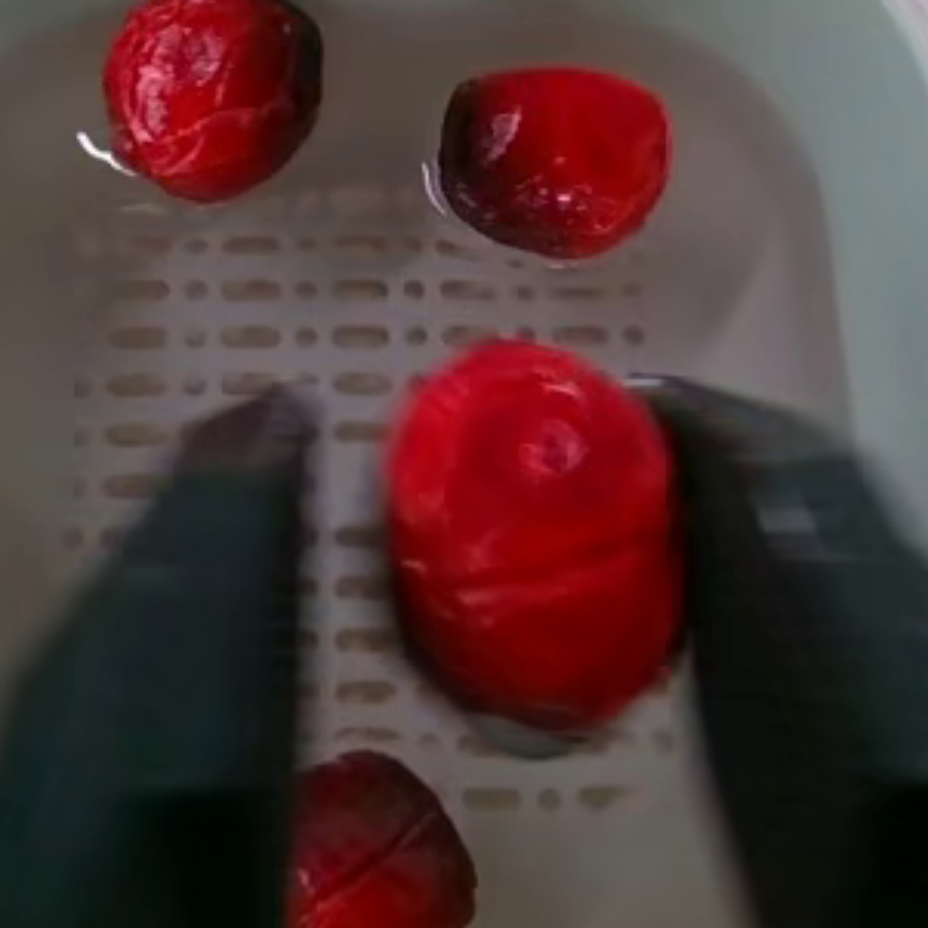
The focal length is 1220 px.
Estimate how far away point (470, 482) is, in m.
0.08
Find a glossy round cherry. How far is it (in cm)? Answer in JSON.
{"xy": [217, 60], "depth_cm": 14.7}
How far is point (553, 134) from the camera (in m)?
0.15
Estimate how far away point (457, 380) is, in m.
0.09
